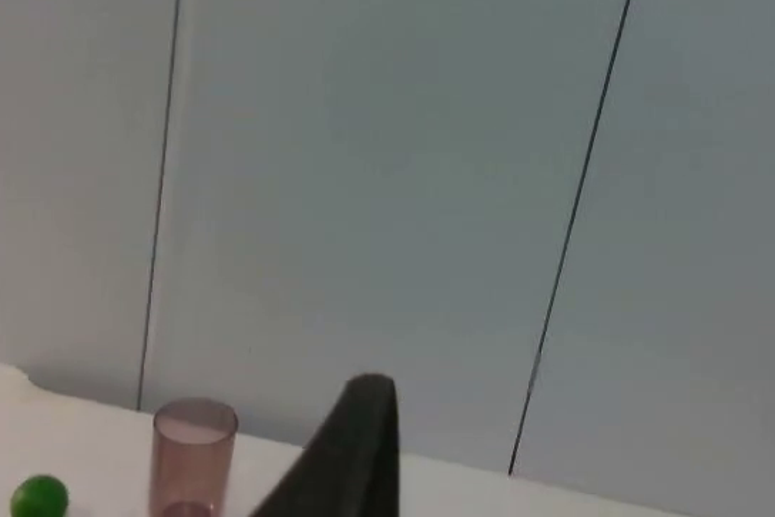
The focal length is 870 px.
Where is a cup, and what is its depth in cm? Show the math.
Location: (193, 459)
Opposite edges: (152, 456), (232, 460)
Size in pixels = √((232 - 152)² + (460 - 456)²) = 80 px
Actual size ≈ 6.5 cm
Distance from the camera = focal length · actual size / size in pixels = 870 · 6.5 / 80 = 70.7 cm
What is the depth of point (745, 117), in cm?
78.5
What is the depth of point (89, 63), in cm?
83.2
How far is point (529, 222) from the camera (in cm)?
83.6
